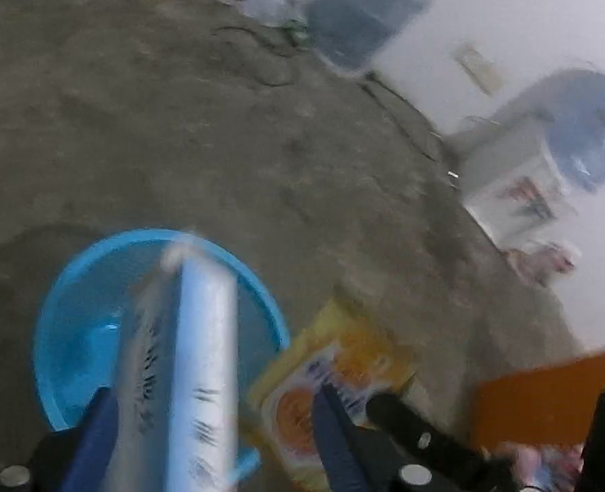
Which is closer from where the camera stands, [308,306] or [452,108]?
[308,306]

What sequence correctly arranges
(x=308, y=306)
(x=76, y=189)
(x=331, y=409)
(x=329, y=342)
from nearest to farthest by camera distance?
(x=331, y=409), (x=329, y=342), (x=76, y=189), (x=308, y=306)

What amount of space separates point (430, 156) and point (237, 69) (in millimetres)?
717

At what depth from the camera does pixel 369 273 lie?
0.89 m

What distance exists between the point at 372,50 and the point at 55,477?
1319 mm

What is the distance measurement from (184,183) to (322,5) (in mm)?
815

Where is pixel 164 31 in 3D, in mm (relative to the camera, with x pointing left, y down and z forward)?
(288, -505, 845)

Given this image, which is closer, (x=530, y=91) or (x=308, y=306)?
(x=308, y=306)

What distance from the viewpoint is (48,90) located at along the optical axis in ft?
1.99

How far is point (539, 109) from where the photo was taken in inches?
49.05

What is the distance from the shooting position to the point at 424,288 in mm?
1005

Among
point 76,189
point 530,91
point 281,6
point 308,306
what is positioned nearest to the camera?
point 76,189

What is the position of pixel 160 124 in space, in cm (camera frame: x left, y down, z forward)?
(25.0, -22.9, 72.0)

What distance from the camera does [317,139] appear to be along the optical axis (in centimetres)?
97.9

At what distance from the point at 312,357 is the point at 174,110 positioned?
65.3 centimetres

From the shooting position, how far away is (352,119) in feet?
3.69

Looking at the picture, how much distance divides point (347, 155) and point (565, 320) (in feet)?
4.91

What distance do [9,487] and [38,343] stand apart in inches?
10.55

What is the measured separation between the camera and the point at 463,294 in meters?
1.13

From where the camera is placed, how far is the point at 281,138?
0.90 m

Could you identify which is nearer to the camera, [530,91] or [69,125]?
[69,125]

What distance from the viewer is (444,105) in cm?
140.0

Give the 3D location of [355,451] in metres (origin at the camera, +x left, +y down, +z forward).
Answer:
(-0.014, 0.047, 0.091)
